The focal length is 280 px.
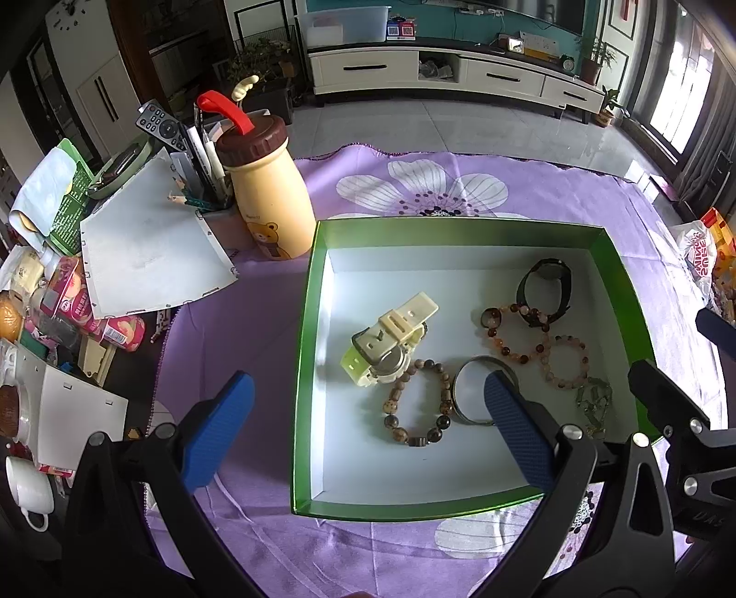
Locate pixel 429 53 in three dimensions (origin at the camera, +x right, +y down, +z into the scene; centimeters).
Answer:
(37.3, -143.4, 122.0)

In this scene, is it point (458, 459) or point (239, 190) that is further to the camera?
point (239, 190)

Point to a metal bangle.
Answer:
(474,391)

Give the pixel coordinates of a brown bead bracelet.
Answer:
(416, 405)

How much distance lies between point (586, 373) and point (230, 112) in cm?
39.1

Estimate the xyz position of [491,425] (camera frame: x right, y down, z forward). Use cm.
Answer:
(10.0, 10.8, 19.5)

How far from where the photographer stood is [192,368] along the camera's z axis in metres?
0.230

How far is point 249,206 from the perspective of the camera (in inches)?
9.11

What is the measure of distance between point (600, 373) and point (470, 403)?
0.147 metres

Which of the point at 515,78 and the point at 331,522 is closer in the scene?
the point at 331,522

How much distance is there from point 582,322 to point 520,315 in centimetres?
7.8

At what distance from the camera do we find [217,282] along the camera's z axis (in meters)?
0.242

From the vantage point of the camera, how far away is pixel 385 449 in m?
0.193

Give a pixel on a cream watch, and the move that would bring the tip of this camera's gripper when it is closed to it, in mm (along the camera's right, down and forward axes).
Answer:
(391, 340), offset (15, -4, 48)

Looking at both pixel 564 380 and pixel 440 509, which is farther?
pixel 564 380

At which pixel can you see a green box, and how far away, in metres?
(455,226), 0.218 metres

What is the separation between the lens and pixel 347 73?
48.86 inches

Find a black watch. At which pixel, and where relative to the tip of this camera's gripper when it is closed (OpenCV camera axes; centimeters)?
(545,287), offset (18.5, -3.9, 12.3)

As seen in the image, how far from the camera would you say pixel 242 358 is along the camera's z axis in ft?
0.777

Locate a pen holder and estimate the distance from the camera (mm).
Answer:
(202, 184), 262 mm

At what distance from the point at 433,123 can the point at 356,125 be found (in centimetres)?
40.8

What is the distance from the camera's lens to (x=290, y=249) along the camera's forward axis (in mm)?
280

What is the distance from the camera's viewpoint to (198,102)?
17.2cm
